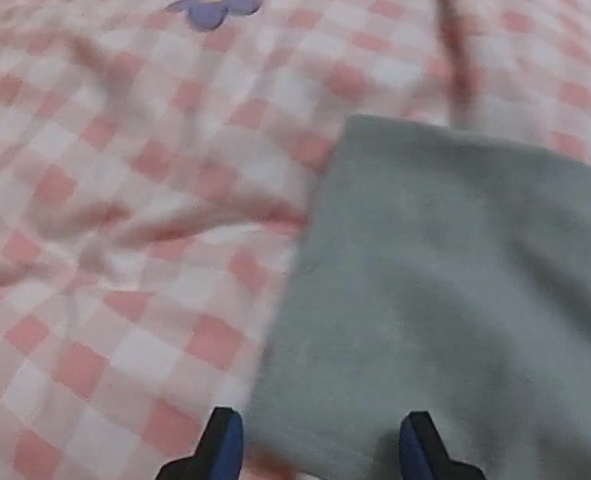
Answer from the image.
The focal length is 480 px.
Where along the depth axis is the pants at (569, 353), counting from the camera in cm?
13.3 cm
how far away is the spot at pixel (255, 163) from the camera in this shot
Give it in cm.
19.2 cm
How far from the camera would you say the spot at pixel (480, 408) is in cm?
12.8 cm
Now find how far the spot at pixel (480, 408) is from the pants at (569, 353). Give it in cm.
3.8 cm
